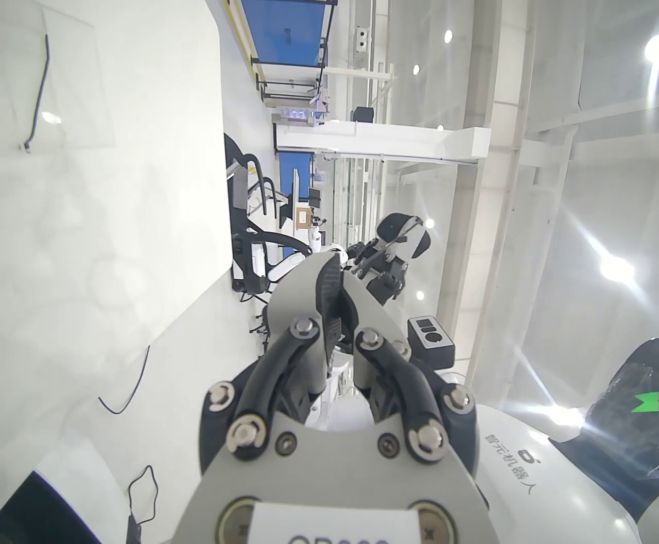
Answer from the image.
In camera coordinates, the spot at (523, 394) has a depth of 3.67 meters.
Looking at the spot at (255, 119) and the spot at (401, 194), the one further back is the spot at (401, 194).
Measured from the camera, the spot at (393, 42) is 4.54 meters away.
The depth of the spot at (477, 48) is 3.75 meters.
